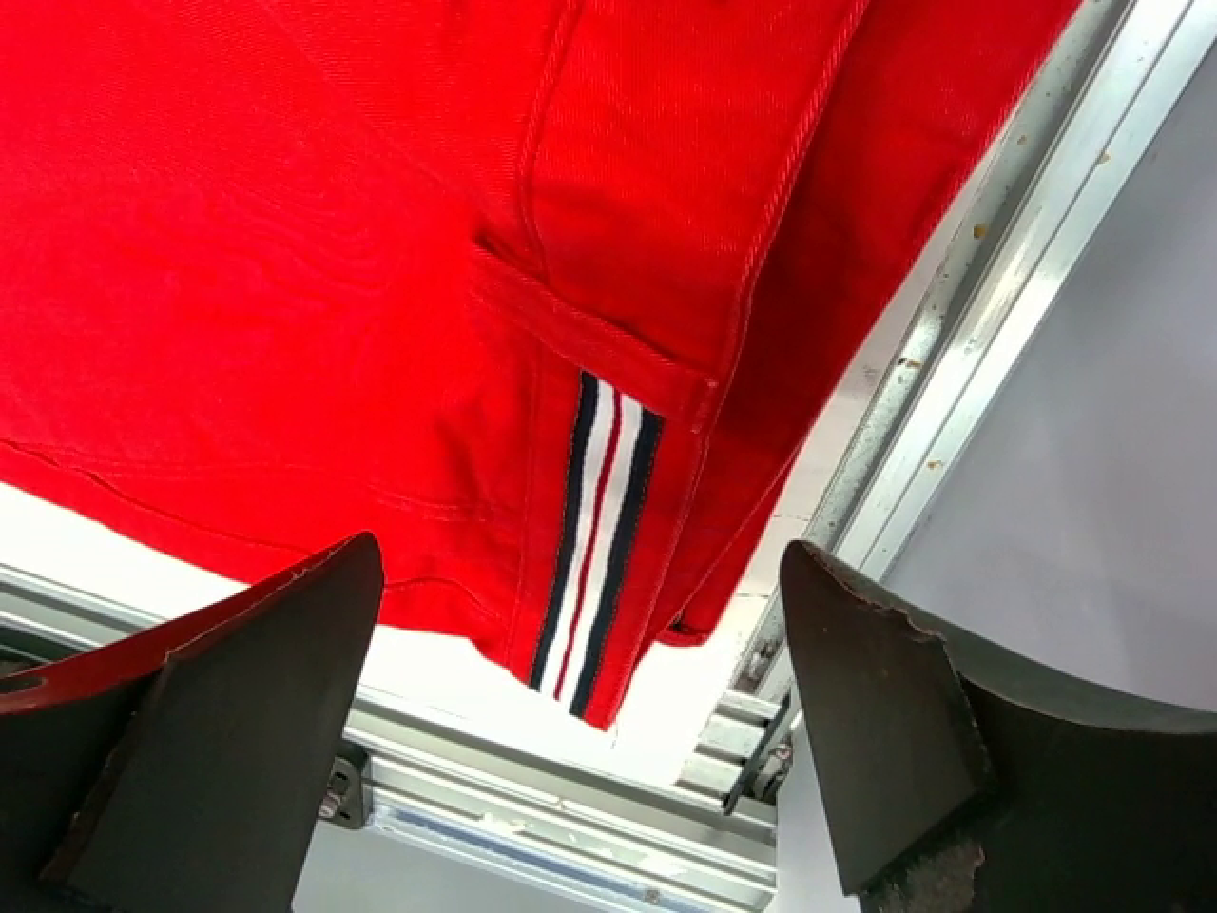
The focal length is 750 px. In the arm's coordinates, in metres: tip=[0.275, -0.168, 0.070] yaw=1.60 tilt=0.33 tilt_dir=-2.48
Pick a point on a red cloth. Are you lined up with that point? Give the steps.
Red cloth: pixel (497, 286)
Where the gripper would land: (594, 504)
Error right in the image: about -0.020 m
Error up in the image: about 0.047 m
Image right, in the arm's axes = (cos(yaw), sin(yaw)) = (cos(1.60), sin(1.60)) = (-0.029, 1.000)
Image up, in the arm's axes = (-sin(yaw), cos(yaw)) = (-1.000, -0.029)
Move = error right * image right + error up * image up = -0.020 * (-0.029, 1.000) + 0.047 * (-1.000, -0.029) = (-0.046, -0.021) m
New position = tip + move = (0.275, -0.168) + (-0.046, -0.021) = (0.229, -0.189) m
Distance to move = sqrt((-0.046)^2 + (-0.021)^2) = 0.051 m
Lined up (within 0.02 m)? 0.051 >= 0.02, so no
